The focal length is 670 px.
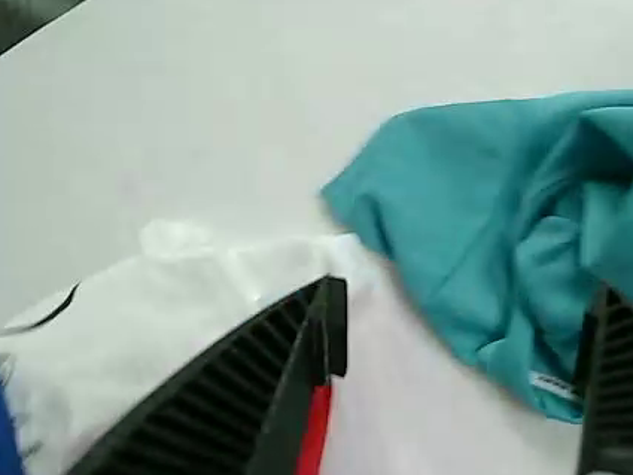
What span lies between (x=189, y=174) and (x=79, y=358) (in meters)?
0.123

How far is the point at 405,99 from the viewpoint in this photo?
0.366 metres

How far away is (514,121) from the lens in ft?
1.083

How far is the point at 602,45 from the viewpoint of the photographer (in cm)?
32.4

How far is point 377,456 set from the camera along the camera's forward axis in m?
0.330

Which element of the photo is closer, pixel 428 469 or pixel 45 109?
pixel 428 469

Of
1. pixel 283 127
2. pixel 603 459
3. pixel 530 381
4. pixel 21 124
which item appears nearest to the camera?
pixel 603 459

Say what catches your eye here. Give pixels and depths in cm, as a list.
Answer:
- white garment (127, 329): 37.5 cm

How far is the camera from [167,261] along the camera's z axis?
40.3 centimetres

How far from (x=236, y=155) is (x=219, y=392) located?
0.319 meters

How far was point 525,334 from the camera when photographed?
0.999 feet

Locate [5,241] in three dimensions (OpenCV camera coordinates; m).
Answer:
(-0.208, 0.002, 0.476)

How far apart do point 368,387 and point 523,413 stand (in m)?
0.077

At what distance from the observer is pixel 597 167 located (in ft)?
0.978

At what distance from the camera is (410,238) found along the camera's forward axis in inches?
13.48

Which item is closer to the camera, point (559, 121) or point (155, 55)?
point (559, 121)

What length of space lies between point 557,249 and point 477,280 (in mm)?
42

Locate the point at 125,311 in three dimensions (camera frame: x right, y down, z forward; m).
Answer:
(-0.103, 0.040, 0.384)
